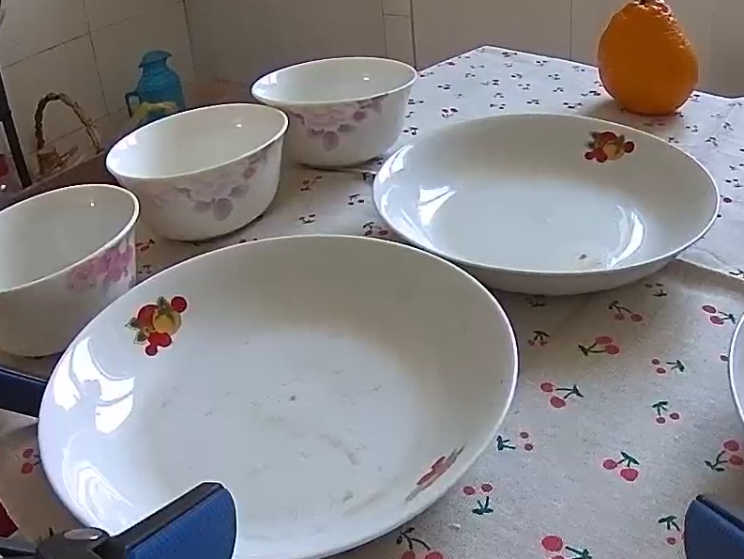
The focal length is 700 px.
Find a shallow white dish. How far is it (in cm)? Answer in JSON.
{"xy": [545, 203], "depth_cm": 40.4}
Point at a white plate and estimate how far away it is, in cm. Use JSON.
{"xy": [326, 377], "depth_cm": 28.3}
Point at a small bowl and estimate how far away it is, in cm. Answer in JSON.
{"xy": [191, 198], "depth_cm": 34.8}
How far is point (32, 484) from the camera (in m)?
0.24
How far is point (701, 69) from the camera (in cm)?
109.7
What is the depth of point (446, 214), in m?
0.39
